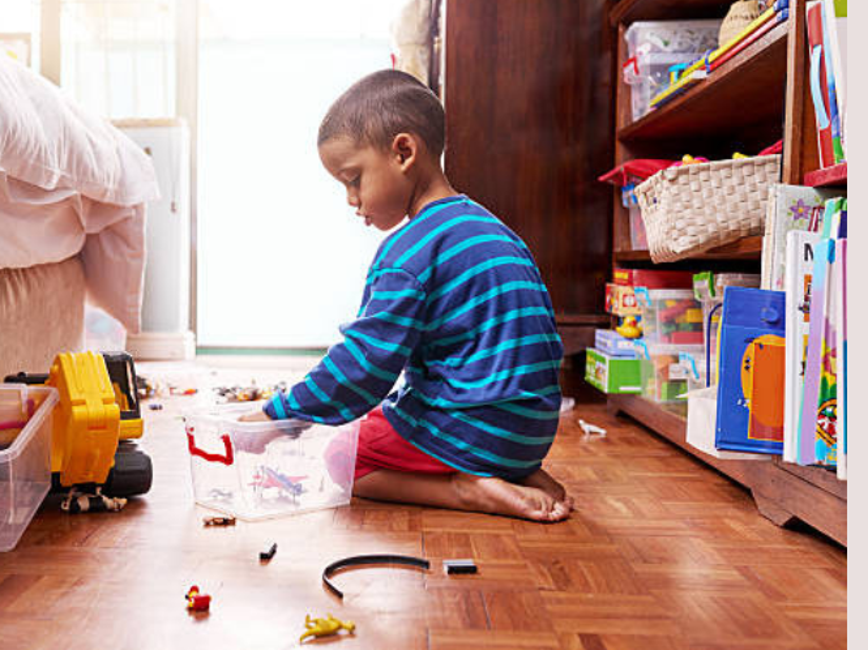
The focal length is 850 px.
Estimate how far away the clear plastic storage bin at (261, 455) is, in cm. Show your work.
Edge pixels: (188, 457), (356, 457)
Real span ≈ 25.1 cm
Apparent span = 356 - 188 = 168 px
Distance from the camera = focal length · real span / apparent span = 850 · 25.1 / 168 = 127.0 cm
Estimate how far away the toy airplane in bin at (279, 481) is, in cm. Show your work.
Edge pixels: (253, 476), (305, 490)
Real span ≈ 8.1 cm
Apparent span = √((305 - 253)² + (490 - 476)²) = 54 px
Distance from the camera = focal length · real span / apparent span = 850 · 8.1 / 54 = 127.5 cm
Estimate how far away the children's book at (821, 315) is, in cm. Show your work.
Edge pixels: (828, 201), (818, 465)
Real span ≈ 32.0 cm
Apparent span = √((828 - 818)² + (465 - 201)²) = 264 px
Distance from the camera = focal length · real span / apparent span = 850 · 32.0 / 264 = 103.0 cm
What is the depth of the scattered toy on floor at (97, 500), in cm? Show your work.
Edge pixels: (61, 501), (127, 500)
Real span ≈ 9.9 cm
Apparent span = √((127 - 61)² + (501 - 500)²) = 66 px
Distance from the camera = focal length · real span / apparent span = 850 · 9.9 / 66 = 127.5 cm
